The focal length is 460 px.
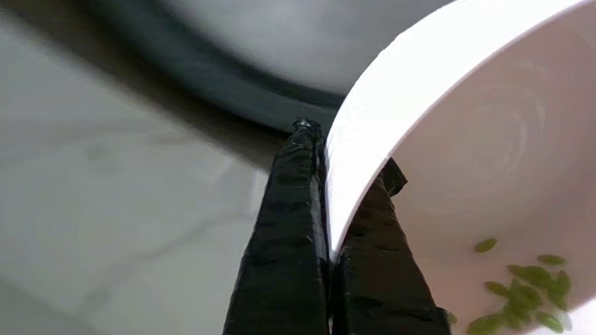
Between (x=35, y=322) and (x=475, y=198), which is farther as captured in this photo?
(x=35, y=322)

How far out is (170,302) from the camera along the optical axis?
0.50m

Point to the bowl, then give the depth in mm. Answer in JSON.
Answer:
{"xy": [530, 130], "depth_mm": 174}

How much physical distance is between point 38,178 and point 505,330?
412mm

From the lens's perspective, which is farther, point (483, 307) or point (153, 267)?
point (153, 267)

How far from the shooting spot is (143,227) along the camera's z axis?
0.45 meters

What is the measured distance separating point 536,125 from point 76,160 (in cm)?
38.1

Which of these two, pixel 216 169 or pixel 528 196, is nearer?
pixel 528 196

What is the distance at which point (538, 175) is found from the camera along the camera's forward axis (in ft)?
0.61

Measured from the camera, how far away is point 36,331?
447 millimetres

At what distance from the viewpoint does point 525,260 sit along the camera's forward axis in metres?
0.20

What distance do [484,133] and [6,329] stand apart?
18.22 inches

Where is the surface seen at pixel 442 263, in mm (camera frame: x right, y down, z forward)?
(60, 40, 194)

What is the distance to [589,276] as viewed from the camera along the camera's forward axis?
187 mm

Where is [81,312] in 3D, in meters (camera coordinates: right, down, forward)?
(-0.240, 0.162, 0.494)

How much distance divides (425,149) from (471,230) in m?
0.05

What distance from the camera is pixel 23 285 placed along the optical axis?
18.22 inches

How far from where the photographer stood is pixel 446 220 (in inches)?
7.46
